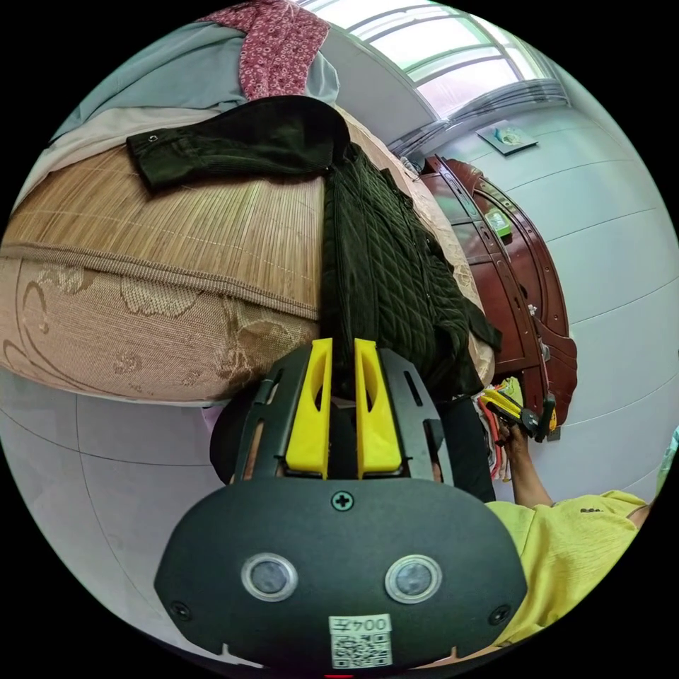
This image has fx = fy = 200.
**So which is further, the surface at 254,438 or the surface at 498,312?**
surface at 498,312

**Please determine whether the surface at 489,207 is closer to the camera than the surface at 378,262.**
No.

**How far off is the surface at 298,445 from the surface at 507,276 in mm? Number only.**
1201

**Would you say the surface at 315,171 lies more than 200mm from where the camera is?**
Yes.

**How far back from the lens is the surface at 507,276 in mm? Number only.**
782

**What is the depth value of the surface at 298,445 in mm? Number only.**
65

